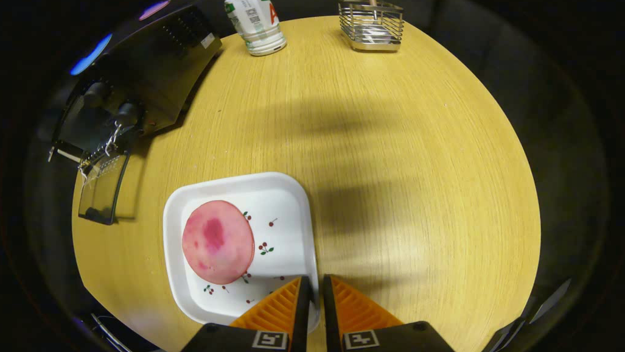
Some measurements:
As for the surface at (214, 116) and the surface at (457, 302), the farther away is the surface at (214, 116).
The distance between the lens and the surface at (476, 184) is 5.7 inches.
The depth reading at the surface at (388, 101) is 7.5 inches.
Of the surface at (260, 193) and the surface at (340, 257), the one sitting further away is the surface at (260, 193).
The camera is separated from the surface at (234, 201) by 7.1 inches.
